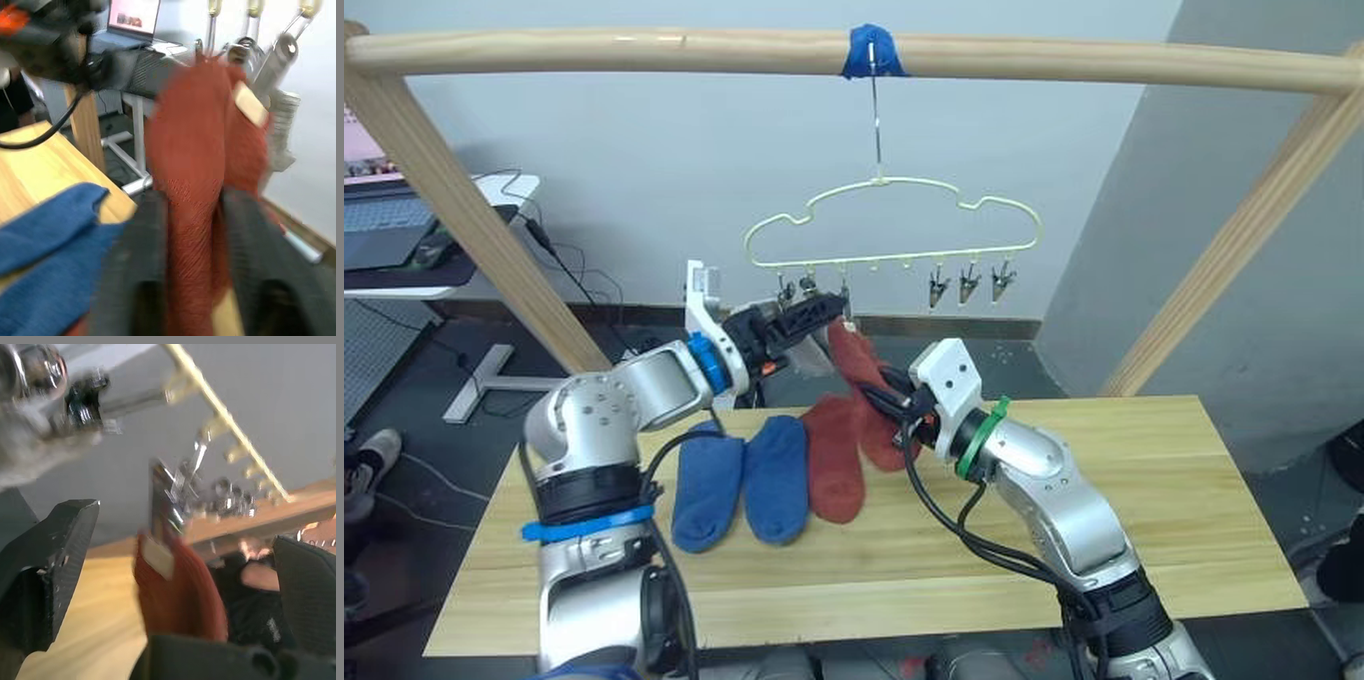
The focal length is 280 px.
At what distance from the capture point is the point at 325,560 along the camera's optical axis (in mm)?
76

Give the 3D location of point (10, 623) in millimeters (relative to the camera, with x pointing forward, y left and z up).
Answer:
(57, 33, -23)

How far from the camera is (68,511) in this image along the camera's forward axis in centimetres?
7.9

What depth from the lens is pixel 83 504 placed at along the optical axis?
85 millimetres

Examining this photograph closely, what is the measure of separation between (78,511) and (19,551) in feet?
0.068

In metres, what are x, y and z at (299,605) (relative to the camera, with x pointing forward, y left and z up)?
(0.082, -0.040, -0.028)

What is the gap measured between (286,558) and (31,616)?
0.260ft

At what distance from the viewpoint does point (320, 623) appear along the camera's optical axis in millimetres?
70

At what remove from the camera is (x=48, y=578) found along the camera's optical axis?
6.0 cm

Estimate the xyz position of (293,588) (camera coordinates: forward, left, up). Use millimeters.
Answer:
(88, -40, -25)

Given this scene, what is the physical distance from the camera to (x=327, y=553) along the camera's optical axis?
8.3cm

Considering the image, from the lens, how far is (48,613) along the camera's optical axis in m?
0.064

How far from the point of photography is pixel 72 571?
0.244 feet

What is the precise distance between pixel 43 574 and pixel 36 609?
0.41 inches

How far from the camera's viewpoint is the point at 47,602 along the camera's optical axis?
6.3 cm
